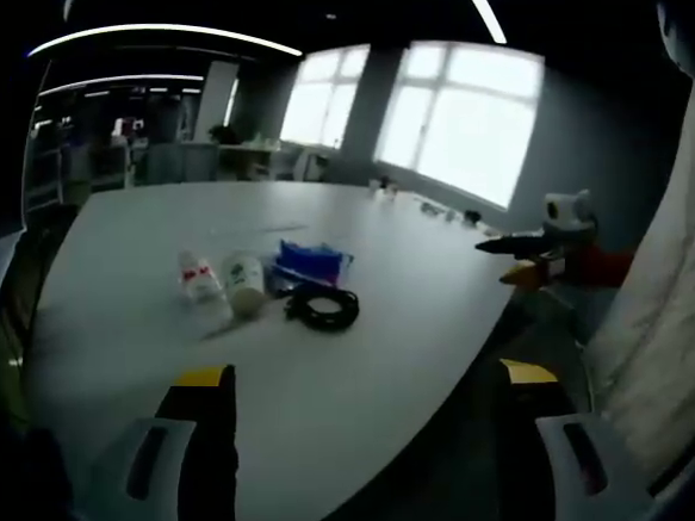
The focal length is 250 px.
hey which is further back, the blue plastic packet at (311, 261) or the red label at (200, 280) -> the blue plastic packet
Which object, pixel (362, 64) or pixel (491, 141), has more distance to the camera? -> pixel (362, 64)
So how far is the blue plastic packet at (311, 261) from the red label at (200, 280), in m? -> 0.225 meters
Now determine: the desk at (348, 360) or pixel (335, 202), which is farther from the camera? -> pixel (335, 202)
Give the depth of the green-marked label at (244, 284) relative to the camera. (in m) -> 0.336 meters
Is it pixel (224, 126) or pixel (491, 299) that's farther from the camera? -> pixel (224, 126)
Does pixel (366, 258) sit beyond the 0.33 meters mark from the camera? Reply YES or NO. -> YES
